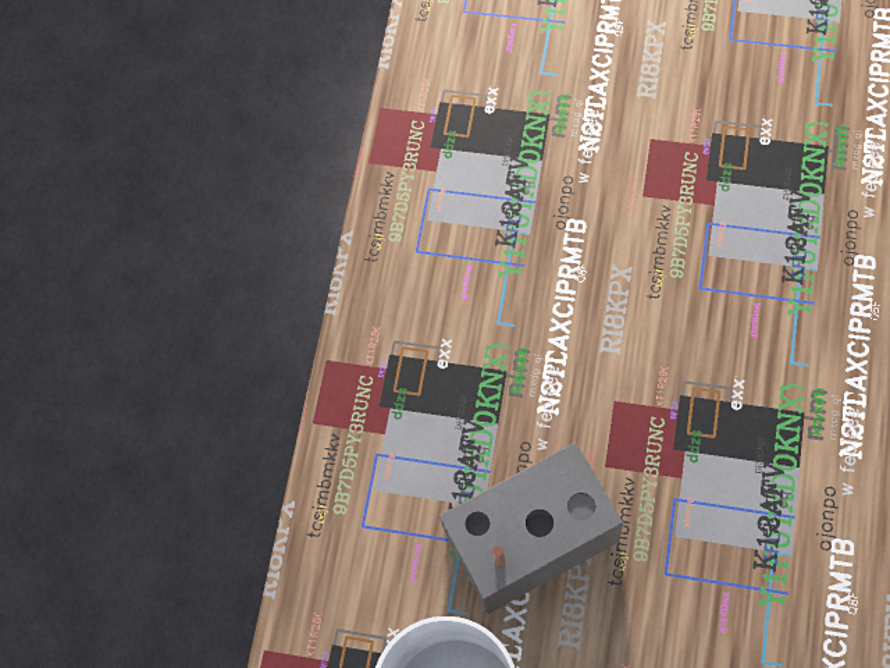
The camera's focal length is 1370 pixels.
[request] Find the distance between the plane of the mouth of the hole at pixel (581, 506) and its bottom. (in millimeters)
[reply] 3
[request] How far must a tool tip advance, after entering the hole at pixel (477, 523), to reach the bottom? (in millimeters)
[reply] 10
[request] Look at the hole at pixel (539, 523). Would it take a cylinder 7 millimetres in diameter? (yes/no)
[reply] yes
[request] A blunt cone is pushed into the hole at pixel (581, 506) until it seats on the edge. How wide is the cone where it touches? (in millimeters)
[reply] 15
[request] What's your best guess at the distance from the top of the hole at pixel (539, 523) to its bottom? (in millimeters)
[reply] 14
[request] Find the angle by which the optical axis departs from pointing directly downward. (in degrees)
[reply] 21
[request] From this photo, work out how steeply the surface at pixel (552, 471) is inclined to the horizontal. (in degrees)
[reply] 0
